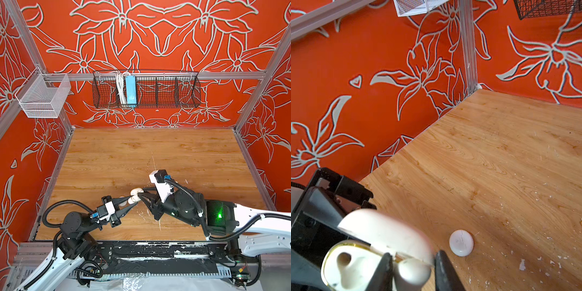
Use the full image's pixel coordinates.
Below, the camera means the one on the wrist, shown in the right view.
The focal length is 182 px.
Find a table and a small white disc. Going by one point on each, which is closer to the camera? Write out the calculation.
Table: at (540, 173), depth ≈ 44.8 cm
Small white disc: at (461, 243), depth ≈ 37.4 cm
Comparison: 37.4 < 44.8
Closer to the camera: small white disc
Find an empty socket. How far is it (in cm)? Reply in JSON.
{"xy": [343, 259], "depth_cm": 9.7}
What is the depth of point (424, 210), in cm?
47.9
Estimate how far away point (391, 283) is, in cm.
8.6
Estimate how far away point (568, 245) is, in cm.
33.4
